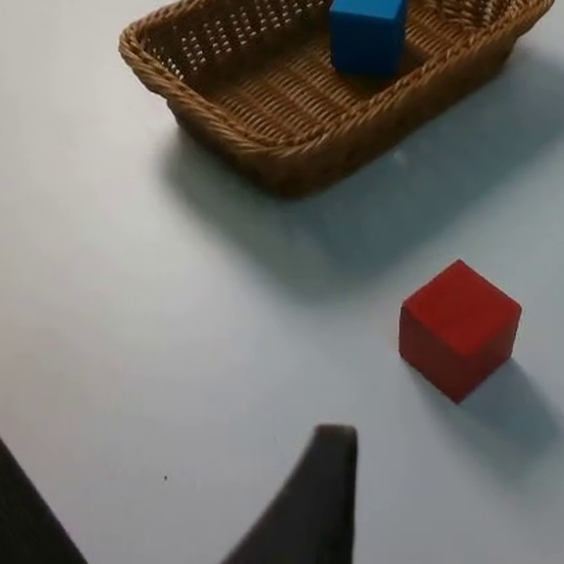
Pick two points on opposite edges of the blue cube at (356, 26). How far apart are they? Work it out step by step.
Real size ≈ 5.8 cm
Edges: (330, 24), (405, 30)
Size in pixels = √((405 − 330)² + (30 − 24)²) = 75 px
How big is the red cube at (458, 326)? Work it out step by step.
Real size ≈ 6.6 cm
Edges: (419, 372), (493, 287)
Size in pixels = √((493 − 419)² + (372 − 287)²) = 113 px
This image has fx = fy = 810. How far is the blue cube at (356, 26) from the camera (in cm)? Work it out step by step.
Depth = focal length × real size / size in pixels = 810 × 5.8 / 75 = 62.6 cm
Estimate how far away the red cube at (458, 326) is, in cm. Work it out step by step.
Depth = focal length × real size / size in pixels = 810 × 6.6 / 113 = 47.3 cm
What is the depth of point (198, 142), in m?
0.613
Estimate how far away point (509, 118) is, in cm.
63.4
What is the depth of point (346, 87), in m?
0.643
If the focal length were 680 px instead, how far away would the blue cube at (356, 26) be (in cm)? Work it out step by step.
Depth = focal length × real size / size in pixels = 680 × 5.8 / 75 = 52.6 cm
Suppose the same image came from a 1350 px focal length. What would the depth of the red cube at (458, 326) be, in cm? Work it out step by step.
Depth = focal length × real size / size in pixels = 1350 × 6.6 / 113 = 78.8 cm
